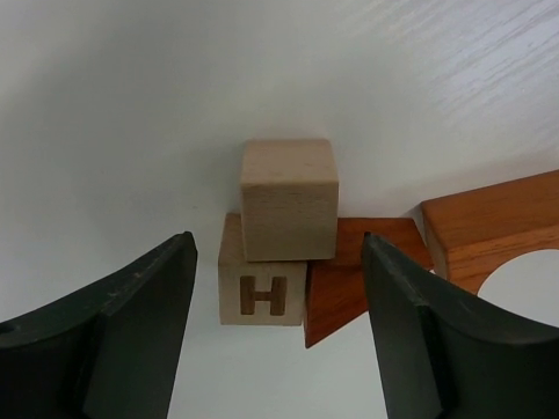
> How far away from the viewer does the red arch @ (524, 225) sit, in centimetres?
14.6 centimetres.
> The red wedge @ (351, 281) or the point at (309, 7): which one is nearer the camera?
The point at (309, 7).
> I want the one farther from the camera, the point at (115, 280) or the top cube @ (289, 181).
The top cube @ (289, 181).
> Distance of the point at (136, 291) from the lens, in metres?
0.097 metres.
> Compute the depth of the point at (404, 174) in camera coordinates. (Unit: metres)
0.164 metres.
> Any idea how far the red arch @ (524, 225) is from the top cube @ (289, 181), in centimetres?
8.0 centimetres.
